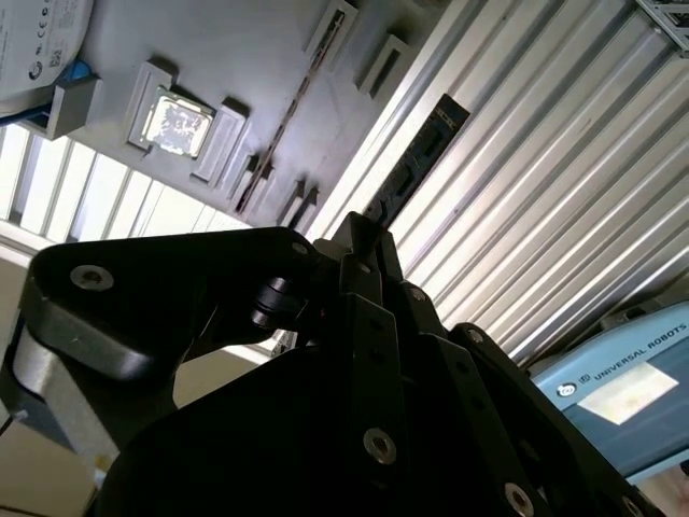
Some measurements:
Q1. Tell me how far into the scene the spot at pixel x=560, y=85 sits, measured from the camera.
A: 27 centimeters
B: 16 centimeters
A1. A

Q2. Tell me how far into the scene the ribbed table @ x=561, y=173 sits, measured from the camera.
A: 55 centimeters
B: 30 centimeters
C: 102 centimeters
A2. B

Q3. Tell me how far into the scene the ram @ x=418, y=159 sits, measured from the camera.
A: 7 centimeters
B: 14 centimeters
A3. B

